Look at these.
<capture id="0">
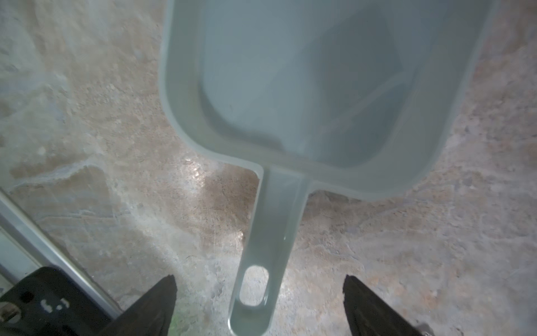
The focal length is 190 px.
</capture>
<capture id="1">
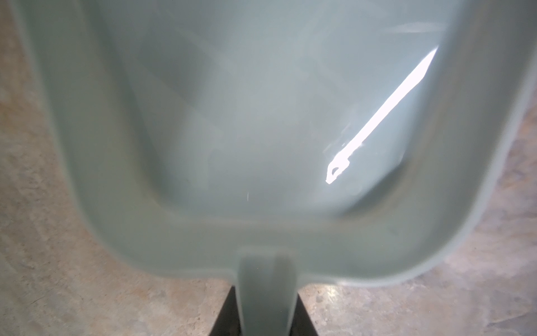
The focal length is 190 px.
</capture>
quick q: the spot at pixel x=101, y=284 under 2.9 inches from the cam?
no

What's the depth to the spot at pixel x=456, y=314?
From where the picture was taken, the spot at pixel x=456, y=314 is about 4 inches away.

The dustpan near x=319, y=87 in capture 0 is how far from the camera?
The estimated depth of the dustpan near x=319, y=87 in capture 0 from the camera is 4 inches.

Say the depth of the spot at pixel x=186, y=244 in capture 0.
The distance from the camera to the spot at pixel x=186, y=244 in capture 0 comes out to 5 inches.

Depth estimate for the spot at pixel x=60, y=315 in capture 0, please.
The image puts the spot at pixel x=60, y=315 in capture 0 at a depth of 5 inches.

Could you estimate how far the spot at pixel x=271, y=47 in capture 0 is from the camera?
The distance between the lens and the spot at pixel x=271, y=47 in capture 0 is 4 inches.

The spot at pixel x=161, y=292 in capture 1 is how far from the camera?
The distance from the camera to the spot at pixel x=161, y=292 in capture 1 comes out to 4 inches.

